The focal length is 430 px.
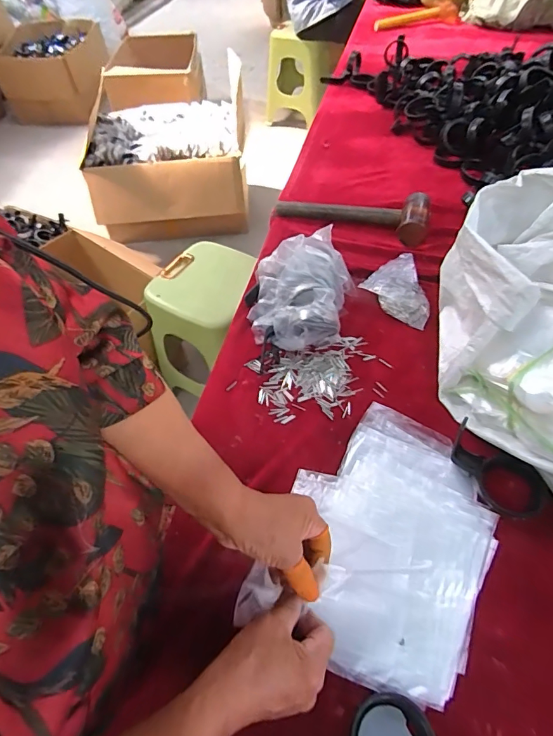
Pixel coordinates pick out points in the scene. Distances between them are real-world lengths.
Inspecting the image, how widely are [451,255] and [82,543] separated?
591mm

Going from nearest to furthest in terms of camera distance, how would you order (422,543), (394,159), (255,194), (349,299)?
1. (422,543)
2. (349,299)
3. (394,159)
4. (255,194)

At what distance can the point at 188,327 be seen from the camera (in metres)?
1.095

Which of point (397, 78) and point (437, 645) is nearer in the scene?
point (437, 645)

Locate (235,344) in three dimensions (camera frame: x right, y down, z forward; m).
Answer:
(-0.063, -0.035, 0.653)

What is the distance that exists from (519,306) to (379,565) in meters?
0.335

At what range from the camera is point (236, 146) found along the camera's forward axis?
68.73 inches

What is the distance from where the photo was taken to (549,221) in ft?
1.994

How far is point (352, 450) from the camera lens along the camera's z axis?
0.532m

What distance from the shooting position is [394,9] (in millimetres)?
1756

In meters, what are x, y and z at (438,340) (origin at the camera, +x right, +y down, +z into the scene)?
(0.242, -0.041, 0.637)

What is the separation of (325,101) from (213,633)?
4.349 ft

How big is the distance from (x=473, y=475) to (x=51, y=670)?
1.510 feet

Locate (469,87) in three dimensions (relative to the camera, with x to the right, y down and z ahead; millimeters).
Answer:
(481, -699, 1064)

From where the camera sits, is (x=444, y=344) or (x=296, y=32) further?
(x=296, y=32)

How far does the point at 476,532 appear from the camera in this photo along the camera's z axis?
465 mm

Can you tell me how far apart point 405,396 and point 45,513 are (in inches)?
18.77

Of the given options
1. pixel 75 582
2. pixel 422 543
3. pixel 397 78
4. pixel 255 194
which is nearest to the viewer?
pixel 75 582

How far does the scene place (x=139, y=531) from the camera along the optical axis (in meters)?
0.346

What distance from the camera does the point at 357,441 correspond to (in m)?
0.538

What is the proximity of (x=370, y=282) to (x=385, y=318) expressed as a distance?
0.266 ft

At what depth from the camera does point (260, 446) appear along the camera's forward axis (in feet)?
1.803
